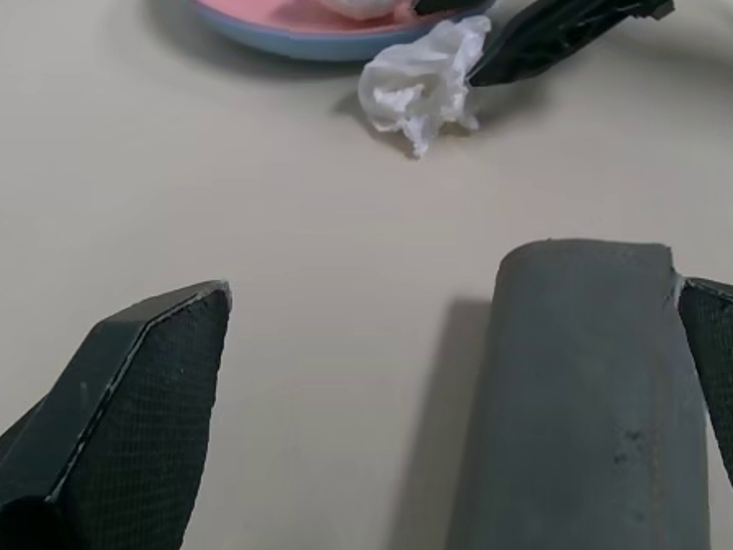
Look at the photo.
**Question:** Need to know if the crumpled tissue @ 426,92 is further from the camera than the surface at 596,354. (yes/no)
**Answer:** yes

